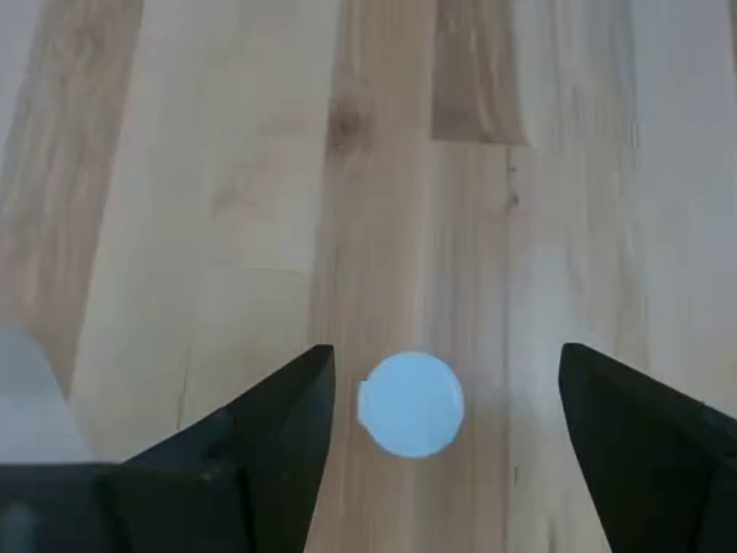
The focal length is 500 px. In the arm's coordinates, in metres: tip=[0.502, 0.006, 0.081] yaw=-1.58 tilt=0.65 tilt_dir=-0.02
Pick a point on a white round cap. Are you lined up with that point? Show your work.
White round cap: at (412, 397)
Where the gripper would land, going straight down: (423, 373)
Error right in the picture: about -0.003 m
Error up in the picture: about -0.006 m
Picture right, in the arm's axes = (cos(yaw), sin(yaw)) = (cos(-1.58), sin(-1.58)) = (-0.009, -1.000)
Picture up, in the arm's axes = (-sin(yaw), cos(yaw)) = (1.000, -0.009)
Move = error right * picture right + error up * picture up = -0.003 * (-0.009, -1.000) + (-0.006) * (1.000, -0.009) = (-0.006, 0.003) m
Target = tip + move = (0.502, 0.006) + (-0.006, 0.003) = (0.496, 0.009) m
Length of the move = sqrt((-0.006)^2 + 0.003^2) = 0.007 m
Lined up (within 0.02 m)? 0.007 < 0.02, so yes
